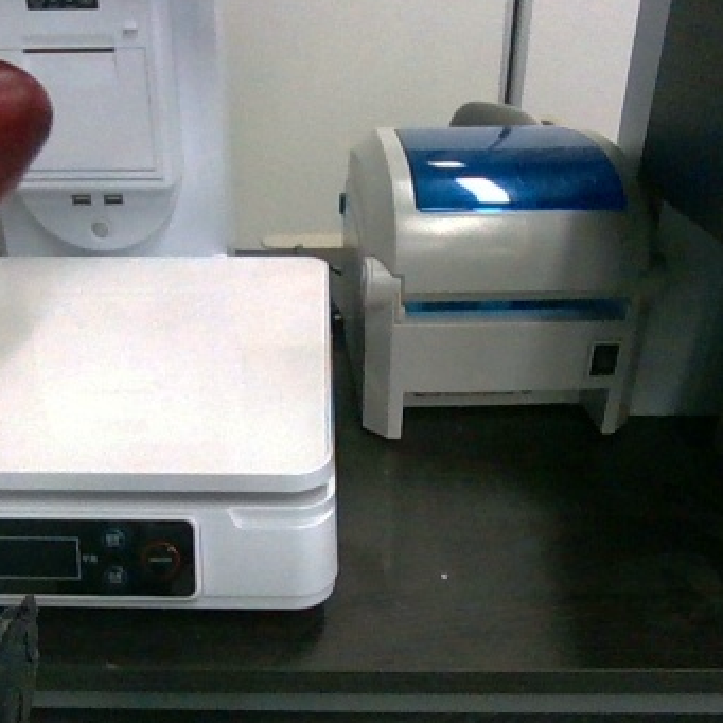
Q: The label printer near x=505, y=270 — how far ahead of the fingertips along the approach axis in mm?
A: 413 millimeters
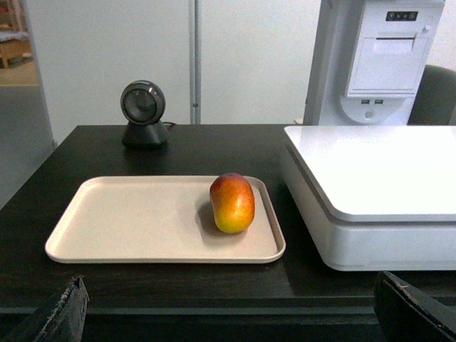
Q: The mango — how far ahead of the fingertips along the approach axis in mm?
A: 330 millimeters
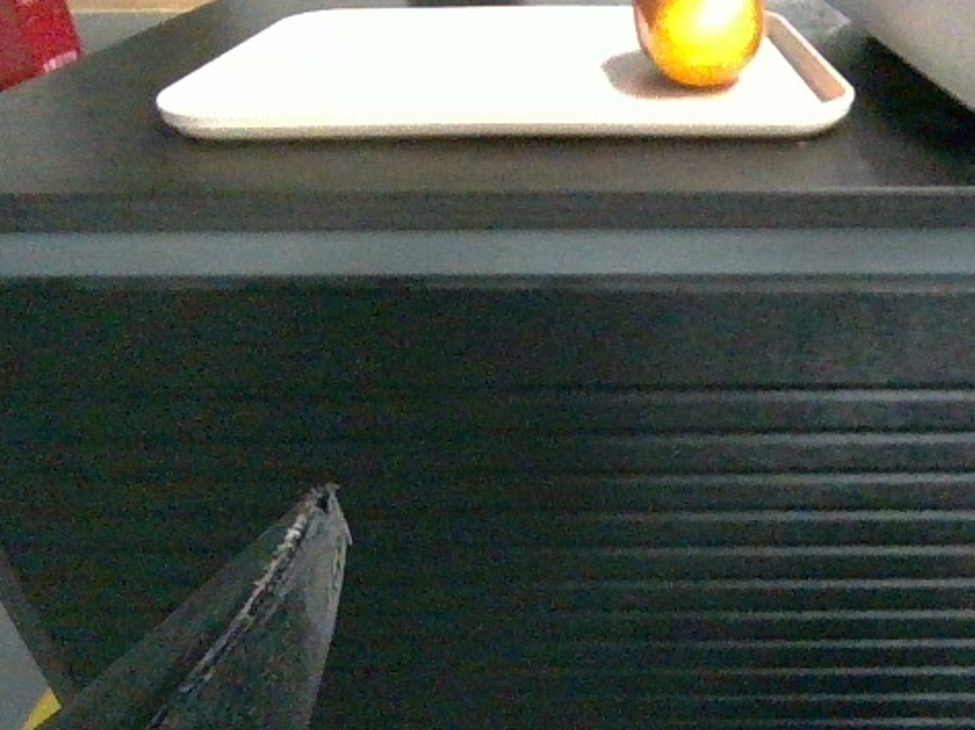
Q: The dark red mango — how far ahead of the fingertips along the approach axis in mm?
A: 326 millimeters
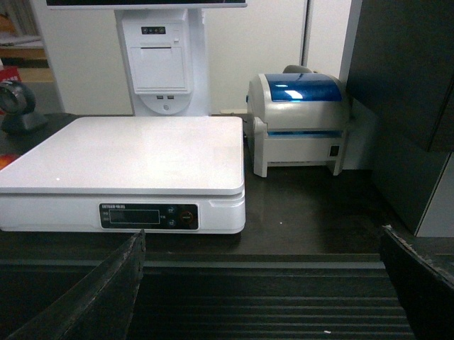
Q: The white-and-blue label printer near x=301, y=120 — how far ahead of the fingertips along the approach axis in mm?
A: 416 millimeters
